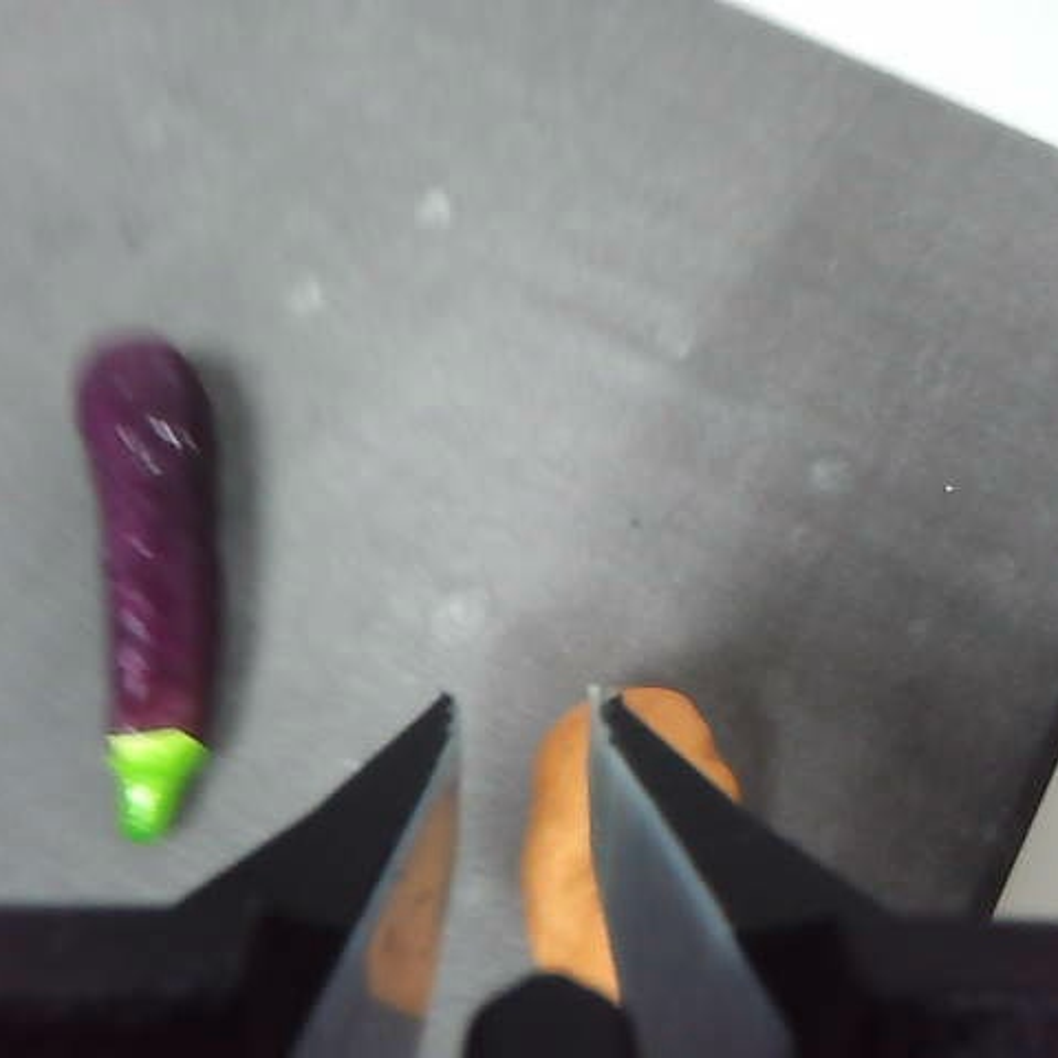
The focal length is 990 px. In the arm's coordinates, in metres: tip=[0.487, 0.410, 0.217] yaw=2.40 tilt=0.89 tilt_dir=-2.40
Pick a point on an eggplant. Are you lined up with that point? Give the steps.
Eggplant: pixel (139, 397)
Spot straight below the gripper: (457, 920)
Gap right in the image ≈ -0.116 m
Gap up in the image ≈ 0.154 m
Image right, in the arm's axes = (cos(yaw), sin(yaw)) = (cos(2.40), sin(2.40)) = (-0.737, 0.675)
Image up, in the arm's axes = (-sin(yaw), cos(yaw)) = (-0.675, -0.737)
Move = gap right × image right + gap up × image up = -0.116 × (-0.737, 0.675) + 0.154 × (-0.675, -0.737) = (-0.018, -0.192) m
Target = tip + move = (0.487, 0.410) + (-0.018, -0.192) = (0.469, 0.218) m
Length of the move = √((-0.018)² + (-0.192)²) = 0.193 m
Lined up (within 0.02 m)? 0.193 ≥ 0.02, so no
